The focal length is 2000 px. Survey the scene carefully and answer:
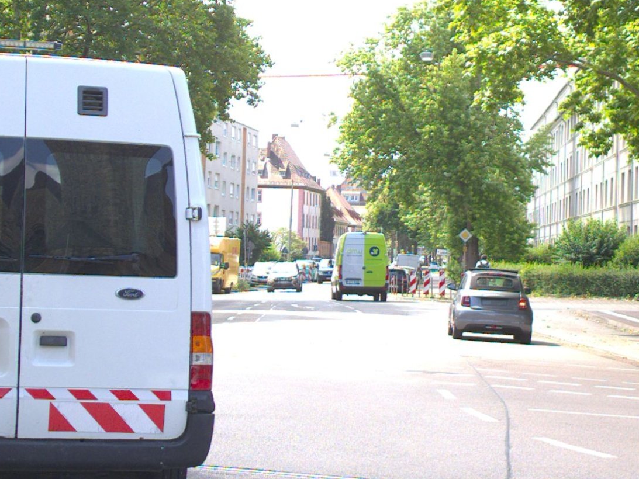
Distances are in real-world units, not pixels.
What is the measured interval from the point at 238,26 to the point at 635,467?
55.5m

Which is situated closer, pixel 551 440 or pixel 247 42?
pixel 551 440

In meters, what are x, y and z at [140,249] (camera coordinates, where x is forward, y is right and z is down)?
(11.86, -1.06, 0.06)

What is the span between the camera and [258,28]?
68.3 m

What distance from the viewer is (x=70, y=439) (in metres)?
9.17

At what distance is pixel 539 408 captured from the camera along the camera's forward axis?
19064mm

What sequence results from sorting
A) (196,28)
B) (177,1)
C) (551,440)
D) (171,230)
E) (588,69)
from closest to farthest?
(171,230) → (551,440) → (588,69) → (196,28) → (177,1)

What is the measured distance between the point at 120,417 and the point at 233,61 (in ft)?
200

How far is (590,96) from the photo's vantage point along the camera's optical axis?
56666mm

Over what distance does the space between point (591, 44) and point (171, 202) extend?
4258 centimetres

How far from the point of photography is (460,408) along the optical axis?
18.8 meters

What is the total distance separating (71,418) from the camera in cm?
916

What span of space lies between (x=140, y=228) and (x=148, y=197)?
2078 mm

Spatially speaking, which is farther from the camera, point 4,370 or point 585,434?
point 585,434

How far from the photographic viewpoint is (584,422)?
17609 mm

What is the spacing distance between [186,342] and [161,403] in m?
0.30

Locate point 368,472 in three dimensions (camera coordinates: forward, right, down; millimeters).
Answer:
(13039, 321, 1508)

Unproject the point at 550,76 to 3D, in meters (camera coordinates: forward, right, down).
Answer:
(56.61, 6.52, -4.58)

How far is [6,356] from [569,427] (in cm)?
878

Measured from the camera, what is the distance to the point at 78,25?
262 feet

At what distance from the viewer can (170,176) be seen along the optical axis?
1020 centimetres

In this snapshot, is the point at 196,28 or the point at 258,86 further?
the point at 258,86

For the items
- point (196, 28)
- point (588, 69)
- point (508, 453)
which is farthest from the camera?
point (196, 28)
